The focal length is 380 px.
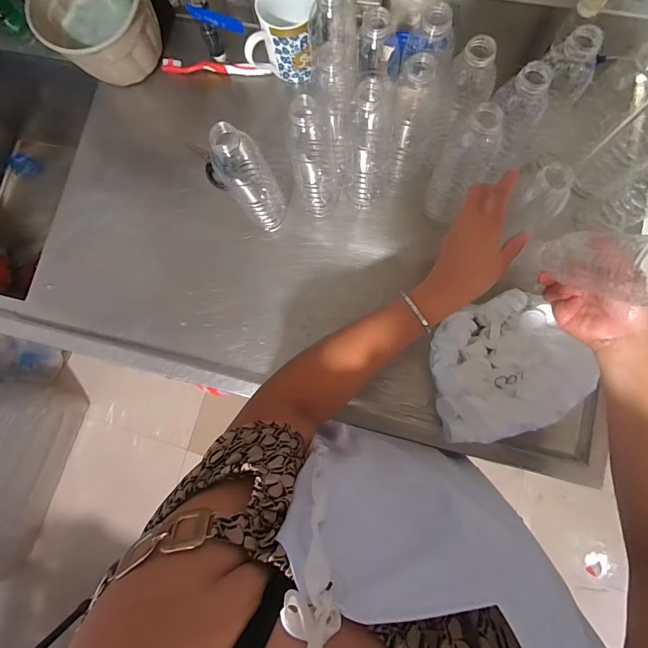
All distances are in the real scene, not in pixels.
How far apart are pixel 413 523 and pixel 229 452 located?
0.494 ft

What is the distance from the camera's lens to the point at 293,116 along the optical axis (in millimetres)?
403

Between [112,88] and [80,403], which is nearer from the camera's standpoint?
[112,88]

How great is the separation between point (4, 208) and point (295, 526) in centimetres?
129.0

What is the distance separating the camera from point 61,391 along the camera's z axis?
4.519 feet

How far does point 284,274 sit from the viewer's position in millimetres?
598

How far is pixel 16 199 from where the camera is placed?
1.083 m

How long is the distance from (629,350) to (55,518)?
6.504 ft

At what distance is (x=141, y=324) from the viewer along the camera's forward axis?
619 mm

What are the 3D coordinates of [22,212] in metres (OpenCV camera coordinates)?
(-0.873, -0.322, 1.086)

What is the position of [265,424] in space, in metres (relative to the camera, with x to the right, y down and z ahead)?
(-0.053, 0.090, 0.336)

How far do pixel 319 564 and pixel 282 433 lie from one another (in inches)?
4.90

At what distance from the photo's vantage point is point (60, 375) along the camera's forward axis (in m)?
1.490

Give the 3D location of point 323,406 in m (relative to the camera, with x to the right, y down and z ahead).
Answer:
(-0.001, 0.086, 0.393)

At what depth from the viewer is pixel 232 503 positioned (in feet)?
0.842

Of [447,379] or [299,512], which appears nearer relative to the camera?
[299,512]

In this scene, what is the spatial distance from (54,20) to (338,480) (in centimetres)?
81.8

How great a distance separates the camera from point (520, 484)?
4.466 ft

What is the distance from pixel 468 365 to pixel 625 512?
217mm

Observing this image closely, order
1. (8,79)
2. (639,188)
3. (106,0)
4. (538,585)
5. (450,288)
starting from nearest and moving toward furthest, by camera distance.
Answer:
(538,585) → (450,288) → (639,188) → (106,0) → (8,79)

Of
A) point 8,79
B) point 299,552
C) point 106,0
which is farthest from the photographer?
point 8,79

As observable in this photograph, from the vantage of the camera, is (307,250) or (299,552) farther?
(307,250)

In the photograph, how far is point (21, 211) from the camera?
108.3 centimetres
